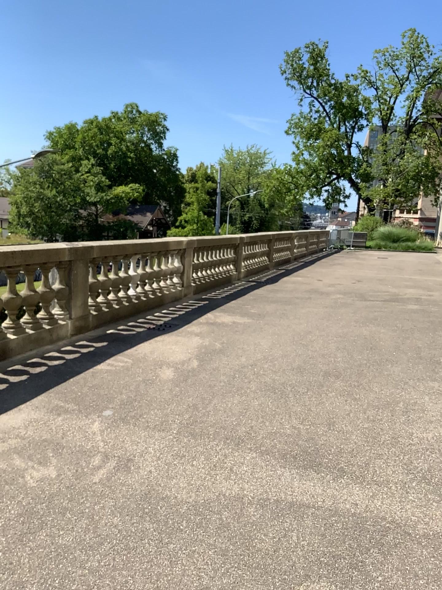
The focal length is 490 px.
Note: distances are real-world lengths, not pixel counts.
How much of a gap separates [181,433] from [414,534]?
1.56 m

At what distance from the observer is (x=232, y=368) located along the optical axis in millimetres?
4820

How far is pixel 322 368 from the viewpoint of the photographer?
484 cm

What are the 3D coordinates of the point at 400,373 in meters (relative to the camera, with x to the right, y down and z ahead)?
(1.71, 0.80, 4.66)

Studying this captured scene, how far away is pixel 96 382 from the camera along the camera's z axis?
428 centimetres

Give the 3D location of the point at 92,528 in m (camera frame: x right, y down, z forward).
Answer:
(-0.61, 1.13, 2.33)

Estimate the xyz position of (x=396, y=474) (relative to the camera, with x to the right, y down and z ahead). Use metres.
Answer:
(1.04, 1.10, 2.91)

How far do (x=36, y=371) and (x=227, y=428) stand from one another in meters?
2.20

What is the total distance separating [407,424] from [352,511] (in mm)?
1283

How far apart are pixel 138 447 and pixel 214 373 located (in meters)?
1.61

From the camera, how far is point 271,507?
8.38 feet

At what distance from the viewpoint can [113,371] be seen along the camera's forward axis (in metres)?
4.61

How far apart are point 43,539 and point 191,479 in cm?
85

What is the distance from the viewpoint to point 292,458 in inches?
121

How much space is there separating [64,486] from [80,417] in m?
0.92

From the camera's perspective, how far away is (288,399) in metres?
4.07

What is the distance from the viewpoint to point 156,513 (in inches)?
96.7

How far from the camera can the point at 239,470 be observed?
2.92 meters
